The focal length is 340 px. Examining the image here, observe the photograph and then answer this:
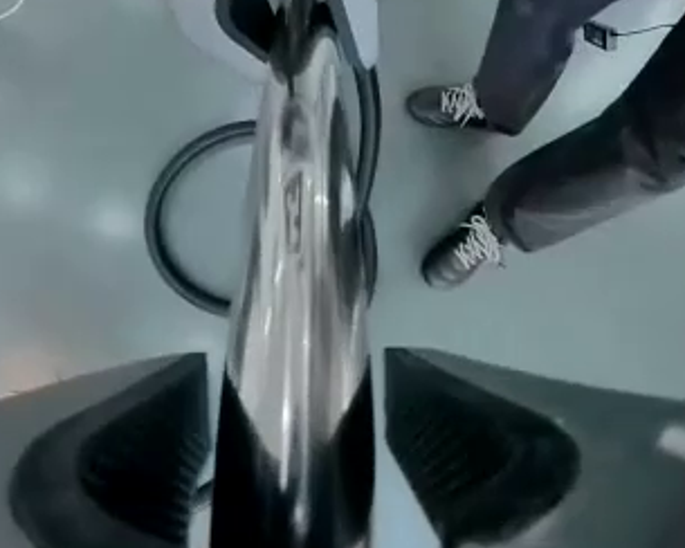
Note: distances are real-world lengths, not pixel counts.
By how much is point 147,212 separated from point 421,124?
0.672m

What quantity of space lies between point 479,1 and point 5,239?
4.951ft

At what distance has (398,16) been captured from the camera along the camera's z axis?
71.5 centimetres

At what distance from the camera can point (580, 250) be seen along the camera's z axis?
799 mm

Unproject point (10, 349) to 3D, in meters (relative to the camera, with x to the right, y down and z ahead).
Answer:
(-0.888, 0.270, 0.695)

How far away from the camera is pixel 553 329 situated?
802 millimetres

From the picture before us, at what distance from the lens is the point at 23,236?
0.678m

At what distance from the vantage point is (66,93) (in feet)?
2.156

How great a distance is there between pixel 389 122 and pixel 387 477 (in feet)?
2.725

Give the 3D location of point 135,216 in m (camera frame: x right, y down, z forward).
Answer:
(-0.487, -0.118, 0.703)

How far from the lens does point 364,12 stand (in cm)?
13.0

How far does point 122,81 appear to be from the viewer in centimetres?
67.1

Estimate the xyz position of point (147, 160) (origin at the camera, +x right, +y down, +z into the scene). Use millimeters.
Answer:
(-470, -258, 695)

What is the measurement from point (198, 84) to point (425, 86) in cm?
56.8

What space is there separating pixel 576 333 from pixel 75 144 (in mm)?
1379

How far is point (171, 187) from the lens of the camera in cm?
70.7

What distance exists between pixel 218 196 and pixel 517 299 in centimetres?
73.5

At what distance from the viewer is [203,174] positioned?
27.95 inches
